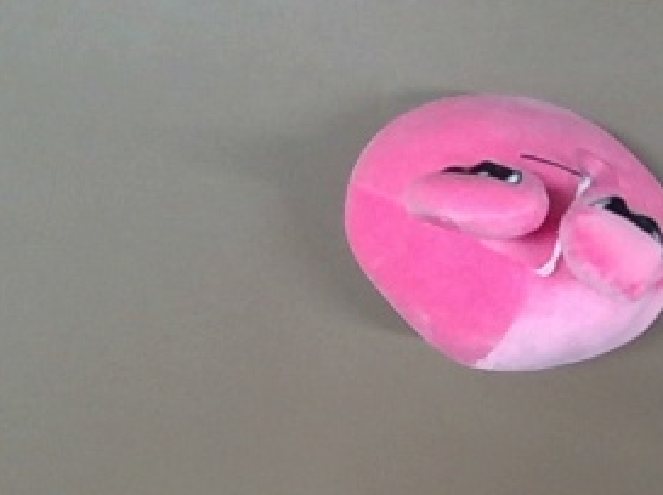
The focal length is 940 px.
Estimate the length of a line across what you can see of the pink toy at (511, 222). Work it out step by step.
Real size ~ 14.2 cm
Opposite edges: (511, 98), (511, 370)
Size in pixels = 370 - 98 = 272 px
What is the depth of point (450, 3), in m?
0.547
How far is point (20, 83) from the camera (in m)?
0.578
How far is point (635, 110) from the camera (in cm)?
55.7
